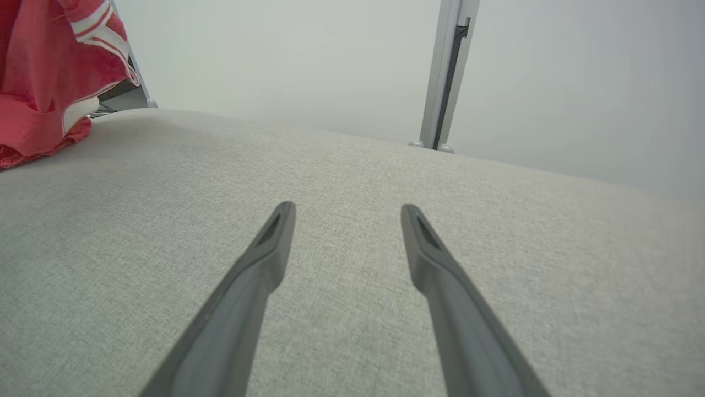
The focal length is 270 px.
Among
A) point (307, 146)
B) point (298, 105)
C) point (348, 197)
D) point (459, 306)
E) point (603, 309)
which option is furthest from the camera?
point (298, 105)

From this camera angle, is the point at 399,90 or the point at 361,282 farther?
the point at 399,90

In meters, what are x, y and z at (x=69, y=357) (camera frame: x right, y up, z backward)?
(-0.165, -0.095, -0.146)

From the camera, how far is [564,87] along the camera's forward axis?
49.0 cm

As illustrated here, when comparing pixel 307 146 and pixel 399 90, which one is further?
pixel 399 90

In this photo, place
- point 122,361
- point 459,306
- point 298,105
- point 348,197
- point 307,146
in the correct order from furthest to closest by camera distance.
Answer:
point 298,105
point 307,146
point 348,197
point 122,361
point 459,306

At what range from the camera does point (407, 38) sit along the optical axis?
548mm

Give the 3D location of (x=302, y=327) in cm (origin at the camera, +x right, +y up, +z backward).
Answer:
(-2.9, -7.8, -15.8)

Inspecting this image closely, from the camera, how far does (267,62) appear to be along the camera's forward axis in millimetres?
695

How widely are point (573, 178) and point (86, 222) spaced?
0.510 metres

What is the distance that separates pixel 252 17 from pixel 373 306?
0.745 metres

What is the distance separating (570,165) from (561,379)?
0.565 meters

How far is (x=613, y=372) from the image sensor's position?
13.7 cm

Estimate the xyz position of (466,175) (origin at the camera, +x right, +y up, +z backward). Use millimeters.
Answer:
(133, 24, -308)

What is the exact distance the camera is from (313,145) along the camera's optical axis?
36.6cm

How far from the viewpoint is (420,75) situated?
1.886ft

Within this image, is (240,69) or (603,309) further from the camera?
(240,69)

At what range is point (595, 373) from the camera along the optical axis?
13.7 centimetres

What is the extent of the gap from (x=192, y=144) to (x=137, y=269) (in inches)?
8.79

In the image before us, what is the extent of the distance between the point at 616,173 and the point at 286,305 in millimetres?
685

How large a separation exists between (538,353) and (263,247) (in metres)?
0.163

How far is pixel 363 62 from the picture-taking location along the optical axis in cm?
60.4

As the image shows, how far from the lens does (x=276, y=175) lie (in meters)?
0.292
